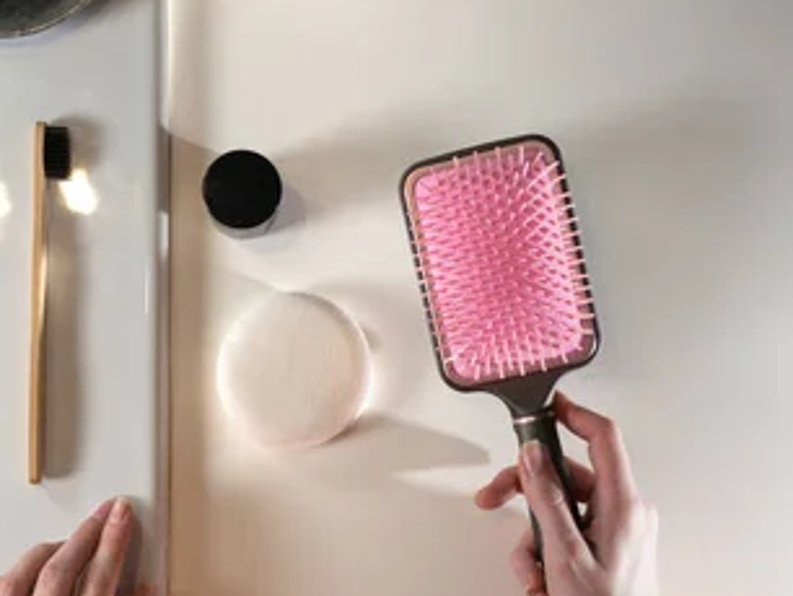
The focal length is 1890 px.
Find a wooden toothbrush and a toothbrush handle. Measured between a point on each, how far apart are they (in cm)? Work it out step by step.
Wooden toothbrush: pixel (40, 213), depth ≈ 96.7 cm
Toothbrush handle: pixel (37, 314), depth ≈ 96.6 cm
Gap in the image plane ≈ 5.2 cm
Depth gap = 96.7 − 96.6 = 0.1 cm
Total distance = √(gap in the image plane² + depth gap²) = √(5.2² + 0.1²) = 5.2 cm
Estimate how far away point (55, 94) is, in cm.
98.3
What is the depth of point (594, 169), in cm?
100.1
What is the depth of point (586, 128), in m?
1.002
